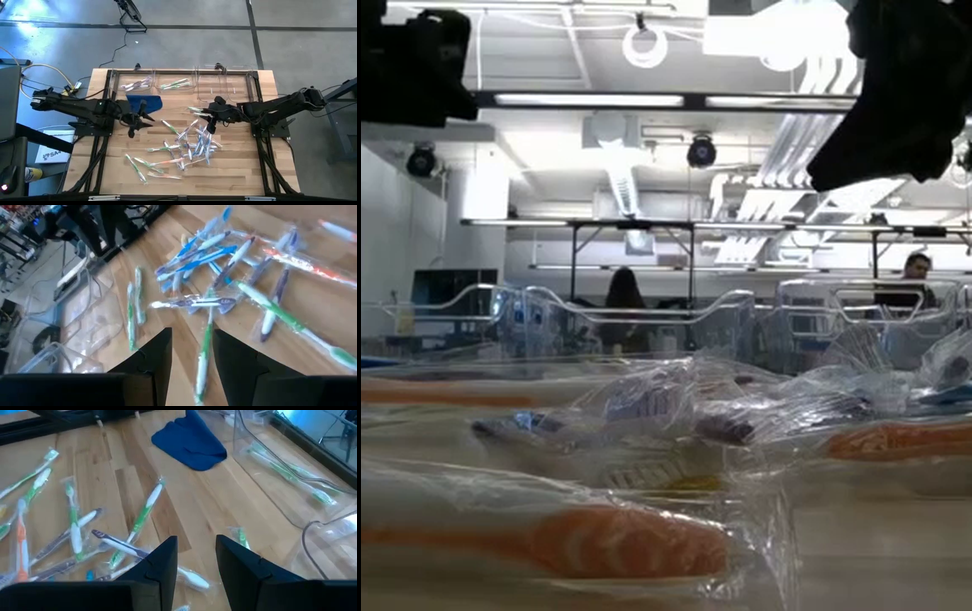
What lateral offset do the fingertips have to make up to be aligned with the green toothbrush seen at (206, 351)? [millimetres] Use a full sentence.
The side-to-side move that centers the gripper on the green toothbrush seen at (206, 351) is 31 mm to the right.
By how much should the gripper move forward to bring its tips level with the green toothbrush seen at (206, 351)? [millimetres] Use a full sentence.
Along the gripper's pointing direction, the green toothbrush seen at (206, 351) lies ahead of the fingertips by 148 mm.
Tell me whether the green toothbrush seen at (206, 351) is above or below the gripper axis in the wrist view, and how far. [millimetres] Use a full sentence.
Seen from the wrist camera, the green toothbrush seen at (206, 351) sits off the gripper axis vertically, at 108 mm down.
